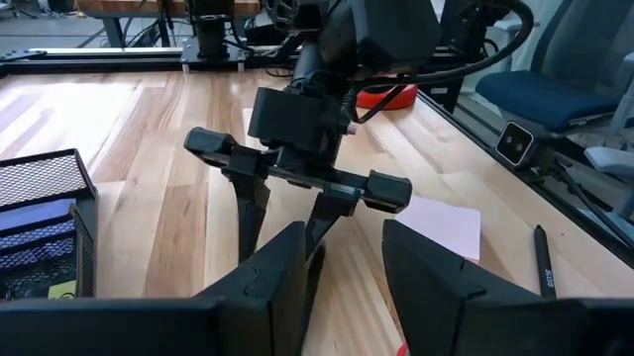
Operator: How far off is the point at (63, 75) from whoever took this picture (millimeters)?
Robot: About 597 mm
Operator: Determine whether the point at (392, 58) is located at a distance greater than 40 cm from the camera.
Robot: No
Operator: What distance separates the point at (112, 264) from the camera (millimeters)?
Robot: About 260 mm
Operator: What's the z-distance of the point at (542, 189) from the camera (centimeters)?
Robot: About 37.1 cm
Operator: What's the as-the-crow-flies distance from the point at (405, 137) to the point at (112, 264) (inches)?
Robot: About 15.0 in
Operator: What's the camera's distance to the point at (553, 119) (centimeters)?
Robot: About 152.4 cm
